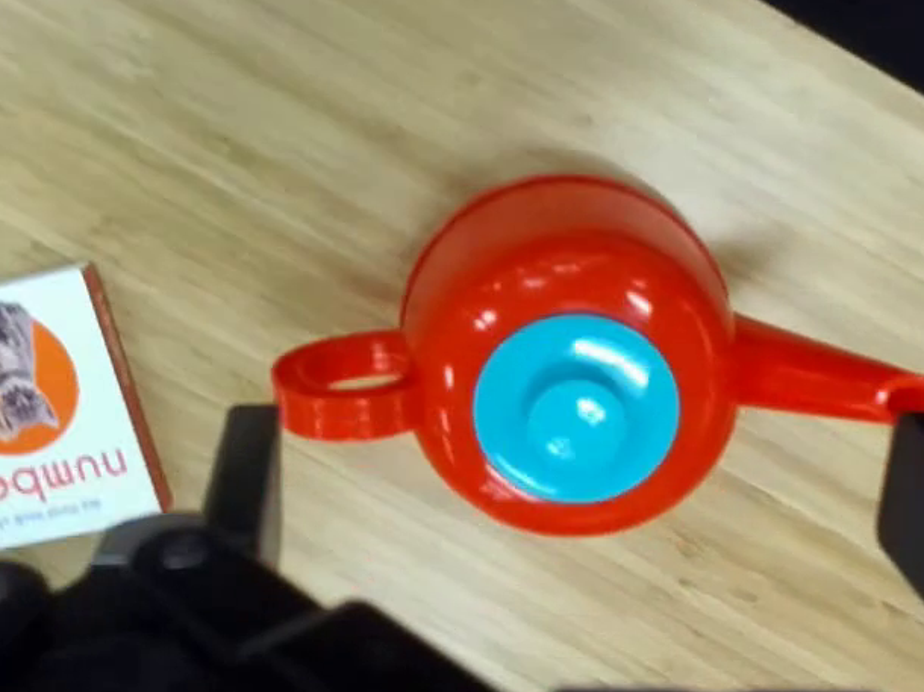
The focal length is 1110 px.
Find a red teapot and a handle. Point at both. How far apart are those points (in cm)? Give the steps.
Red teapot: pixel (567, 365), depth ~ 30.8 cm
Handle: pixel (324, 388), depth ~ 33.2 cm
Difference in the image plane ~ 6.9 cm
Depth difference = 33.2 - 30.8 = 2.4 cm
Distance = sqrt(difference in the image plane**2 + depth difference**2) = sqrt(6.9**2 + 2.4**2) = 7.3 cm
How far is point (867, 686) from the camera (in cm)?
42.5
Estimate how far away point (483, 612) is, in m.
0.437
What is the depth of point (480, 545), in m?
0.429
